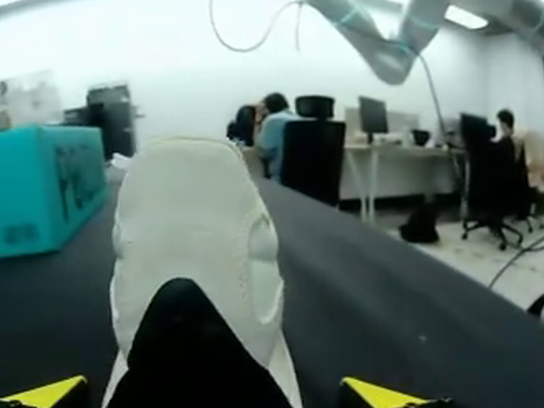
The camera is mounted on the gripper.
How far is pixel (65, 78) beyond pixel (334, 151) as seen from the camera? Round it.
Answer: 0.4m
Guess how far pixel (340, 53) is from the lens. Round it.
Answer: 3.5m
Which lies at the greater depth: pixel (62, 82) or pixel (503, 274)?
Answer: Pixel (62, 82)
